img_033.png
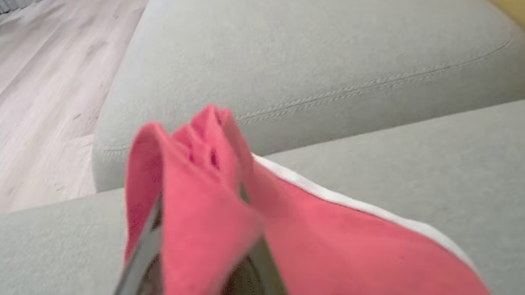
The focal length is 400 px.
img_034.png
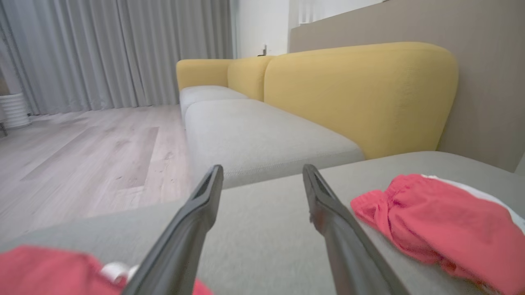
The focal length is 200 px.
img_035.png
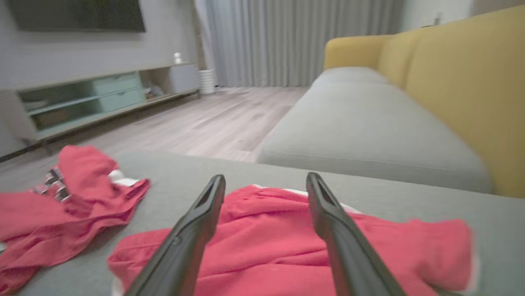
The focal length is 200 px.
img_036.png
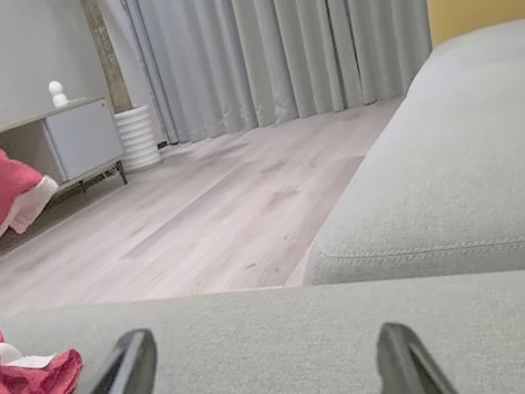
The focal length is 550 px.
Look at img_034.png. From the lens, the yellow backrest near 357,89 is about 0.756 m away.
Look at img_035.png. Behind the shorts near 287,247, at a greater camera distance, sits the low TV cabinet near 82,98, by 1.535 m.
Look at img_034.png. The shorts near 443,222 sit 0.218 m from the camera.
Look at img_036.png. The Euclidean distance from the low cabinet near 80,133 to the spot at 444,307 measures 2.857 m.
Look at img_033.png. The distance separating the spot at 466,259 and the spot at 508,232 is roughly 0.039 m.
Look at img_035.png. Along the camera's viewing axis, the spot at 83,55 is 1.832 m out.
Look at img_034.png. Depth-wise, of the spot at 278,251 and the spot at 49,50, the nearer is the spot at 278,251.
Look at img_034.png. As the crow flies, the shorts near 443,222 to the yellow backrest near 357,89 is 0.650 m.
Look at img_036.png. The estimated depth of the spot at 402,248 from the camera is 0.581 m.
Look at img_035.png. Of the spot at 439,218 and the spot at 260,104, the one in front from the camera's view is the spot at 439,218.
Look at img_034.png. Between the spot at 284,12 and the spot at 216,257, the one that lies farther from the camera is the spot at 284,12.
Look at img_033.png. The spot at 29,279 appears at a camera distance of 0.287 m.
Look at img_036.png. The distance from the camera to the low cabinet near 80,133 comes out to 2.973 m.
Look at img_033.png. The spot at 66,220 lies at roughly 0.341 m from the camera.
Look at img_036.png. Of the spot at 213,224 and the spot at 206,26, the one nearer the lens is the spot at 213,224.
